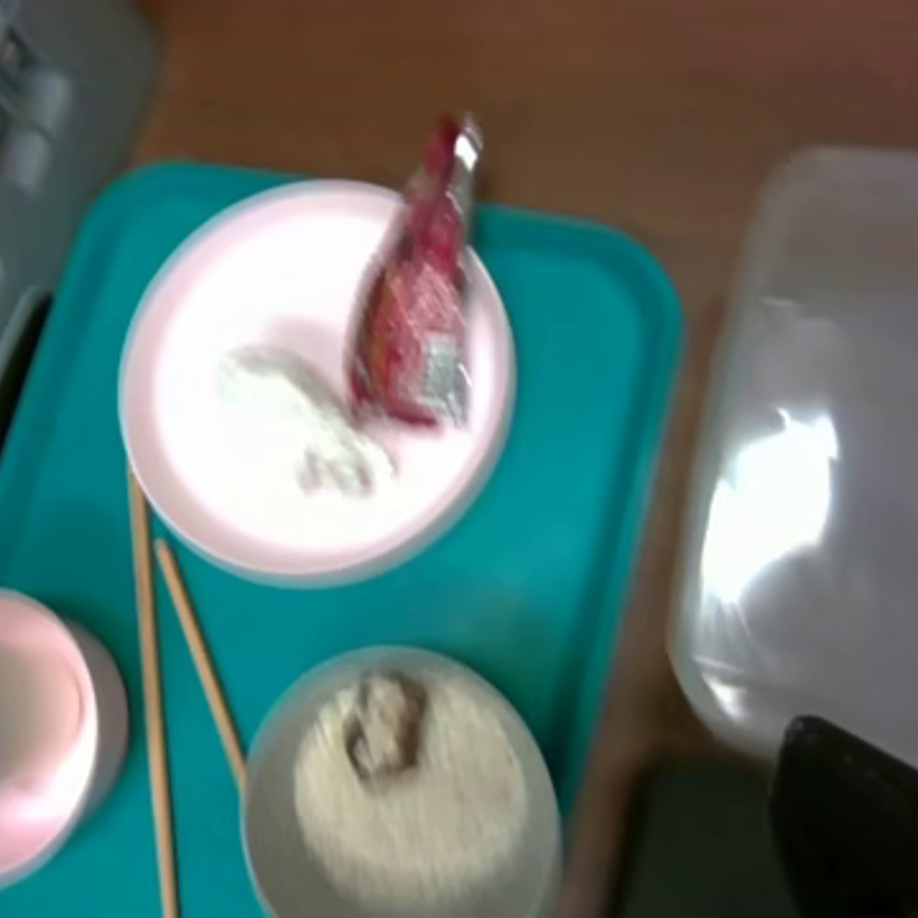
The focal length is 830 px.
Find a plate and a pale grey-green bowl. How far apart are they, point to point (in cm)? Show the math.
Plate: at (256, 289), depth ≈ 40.8 cm
Pale grey-green bowl: at (276, 881), depth ≈ 31.4 cm
Gap across the image ≈ 24.5 cm
Depth gap = 40.8 - 31.4 = 9.4 cm
Distance = √(gap across the image² + depth gap²) = √(24.5² + 9.4²) = 26.2 cm
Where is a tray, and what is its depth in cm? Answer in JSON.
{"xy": [503, 597], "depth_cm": 35.7}
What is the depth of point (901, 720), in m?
0.308
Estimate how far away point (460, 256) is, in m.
0.360
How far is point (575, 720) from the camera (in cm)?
33.3
